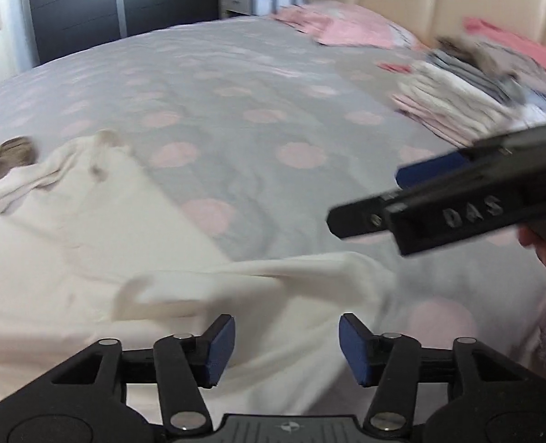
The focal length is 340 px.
the dotted bed sheet at 249,119 vs the cream-white garment at 59,265, which is further away the dotted bed sheet
What distance separates the spot at 328,407 from the camera? 208 millimetres
From where this photo was taken, how far away is the spot at 264,35? 1144 millimetres
How far is it from the cream-white garment at 59,265 over to the dotted bed sheet at 249,119? 380 millimetres
Which of the spot at 13,302 and the spot at 167,145 is at the greater distance from the camera? the spot at 167,145
Distance of the spot at 77,177 from the lens? 435 millimetres
